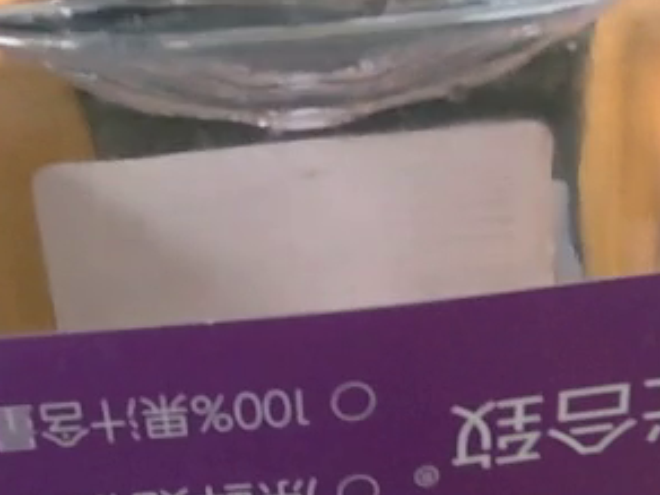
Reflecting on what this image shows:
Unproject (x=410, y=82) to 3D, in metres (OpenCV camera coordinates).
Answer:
(0.005, -0.010, 0.054)

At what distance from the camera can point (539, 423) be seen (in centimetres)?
6.0

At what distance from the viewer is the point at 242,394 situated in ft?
0.188

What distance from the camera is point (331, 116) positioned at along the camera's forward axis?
0.177ft

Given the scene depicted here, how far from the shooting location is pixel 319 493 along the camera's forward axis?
0.060 metres

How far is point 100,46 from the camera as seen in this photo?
0.053 metres

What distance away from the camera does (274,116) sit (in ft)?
0.177

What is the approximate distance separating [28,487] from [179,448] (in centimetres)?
1.0

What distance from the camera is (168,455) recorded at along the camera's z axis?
0.058 m

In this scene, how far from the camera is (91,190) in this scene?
5.4 centimetres

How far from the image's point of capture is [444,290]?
0.057m

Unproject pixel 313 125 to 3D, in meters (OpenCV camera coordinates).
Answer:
(-0.001, -0.007, 0.054)

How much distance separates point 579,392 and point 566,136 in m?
0.017

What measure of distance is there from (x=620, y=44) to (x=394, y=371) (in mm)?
25

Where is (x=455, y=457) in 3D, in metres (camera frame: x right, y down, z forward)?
(0.009, 0.014, 0.060)
